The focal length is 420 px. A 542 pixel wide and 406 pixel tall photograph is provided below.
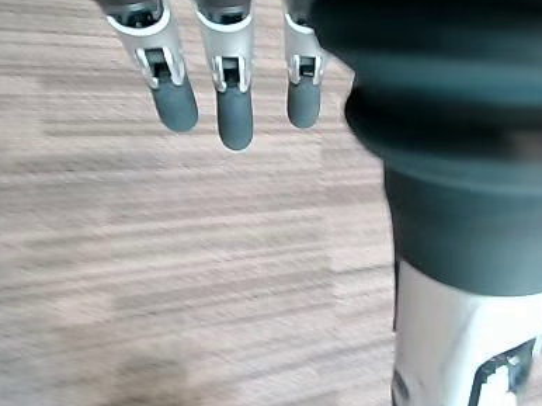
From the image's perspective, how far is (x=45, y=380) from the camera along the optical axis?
541 mm

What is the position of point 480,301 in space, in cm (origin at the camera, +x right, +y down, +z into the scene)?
(4.2, 1.9, 8.1)

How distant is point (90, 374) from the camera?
1.797 ft

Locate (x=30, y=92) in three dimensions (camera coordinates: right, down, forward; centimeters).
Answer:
(-30.9, -14.2, 57.7)

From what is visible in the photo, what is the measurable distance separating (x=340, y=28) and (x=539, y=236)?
0.050 metres

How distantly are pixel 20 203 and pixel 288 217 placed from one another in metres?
0.349

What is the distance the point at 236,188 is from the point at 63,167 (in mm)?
224

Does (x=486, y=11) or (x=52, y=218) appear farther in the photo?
(x=52, y=218)

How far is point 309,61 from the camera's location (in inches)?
6.03

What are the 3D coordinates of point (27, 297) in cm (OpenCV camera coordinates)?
(-30.0, 11.7, 54.5)

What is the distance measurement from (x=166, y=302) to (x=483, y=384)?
0.529 meters

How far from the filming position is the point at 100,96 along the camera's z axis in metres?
0.593

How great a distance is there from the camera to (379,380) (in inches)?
25.46

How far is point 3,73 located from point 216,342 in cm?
44.3

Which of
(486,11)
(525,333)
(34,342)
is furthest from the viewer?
(34,342)

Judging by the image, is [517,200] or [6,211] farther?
[6,211]

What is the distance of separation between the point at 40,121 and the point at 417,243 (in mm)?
599

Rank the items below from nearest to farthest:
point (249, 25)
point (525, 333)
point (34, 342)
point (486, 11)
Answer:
point (486, 11) → point (525, 333) → point (249, 25) → point (34, 342)

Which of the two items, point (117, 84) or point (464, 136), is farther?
point (117, 84)

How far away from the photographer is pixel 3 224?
1.799 feet

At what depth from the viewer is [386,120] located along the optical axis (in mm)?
71

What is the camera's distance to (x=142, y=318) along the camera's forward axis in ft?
1.865

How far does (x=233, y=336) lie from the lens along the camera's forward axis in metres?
0.596
